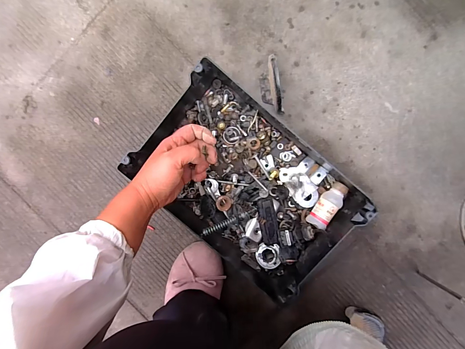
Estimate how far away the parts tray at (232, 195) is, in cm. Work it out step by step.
Opposite edges: (166, 115), (328, 254)
Physical size ~ 35.3 cm
Size in the image = sqrt((328 - 166)**2 + (254 - 115)**2) = 213 px
Focal length ~ 260 px
Distance = focal length * physical size / size in the image = 260 * 35.3 / 213 = 43.1 cm
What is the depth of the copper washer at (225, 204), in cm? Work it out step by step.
Opposite edges: (215, 203), (232, 203)
Physical size ~ 2.8 cm
Size in the image = 232 - 215 = 17 px
Distance = focal length * physical size / size in the image = 260 * 2.8 / 17 = 42.8 cm
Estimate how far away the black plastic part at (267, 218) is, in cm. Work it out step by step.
Opposite edges: (264, 198), (271, 244)
Physical size ~ 7.9 cm
Size in the image = sqrt((271 - 264)**2 + (244 - 198)**2) = 47 px
Distance = focal length * physical size / size in the image = 260 * 7.9 / 47 = 43.7 cm
